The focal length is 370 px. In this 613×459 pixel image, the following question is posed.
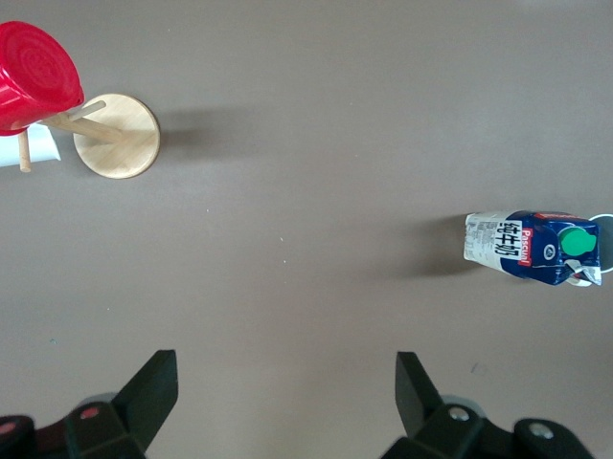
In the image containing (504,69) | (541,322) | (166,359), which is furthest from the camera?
(541,322)

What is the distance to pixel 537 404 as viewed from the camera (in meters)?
0.637

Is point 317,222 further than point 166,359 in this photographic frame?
Yes

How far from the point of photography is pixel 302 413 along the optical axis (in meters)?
0.626

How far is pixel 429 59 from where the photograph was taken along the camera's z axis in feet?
1.848

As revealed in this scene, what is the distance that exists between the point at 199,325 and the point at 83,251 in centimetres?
21.6

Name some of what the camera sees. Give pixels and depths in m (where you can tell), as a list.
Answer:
- cup [607,229]
- milk [527,247]: 0.451 m

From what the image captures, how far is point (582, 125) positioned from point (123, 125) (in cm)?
71.2

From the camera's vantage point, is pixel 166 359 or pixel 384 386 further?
pixel 384 386

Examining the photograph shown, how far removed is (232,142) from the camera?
22.42 inches

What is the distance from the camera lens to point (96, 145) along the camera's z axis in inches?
21.70

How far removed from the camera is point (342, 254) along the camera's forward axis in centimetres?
59.5

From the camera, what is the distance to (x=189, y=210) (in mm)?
580

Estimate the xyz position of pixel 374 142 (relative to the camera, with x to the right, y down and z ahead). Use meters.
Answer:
(0.102, -0.141, 0.576)

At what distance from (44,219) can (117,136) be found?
0.597ft

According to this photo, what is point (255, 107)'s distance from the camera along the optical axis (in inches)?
22.21

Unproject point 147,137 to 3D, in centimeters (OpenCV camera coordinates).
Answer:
(-24.3, -14.5, 55.5)

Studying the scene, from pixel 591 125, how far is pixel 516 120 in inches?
4.79
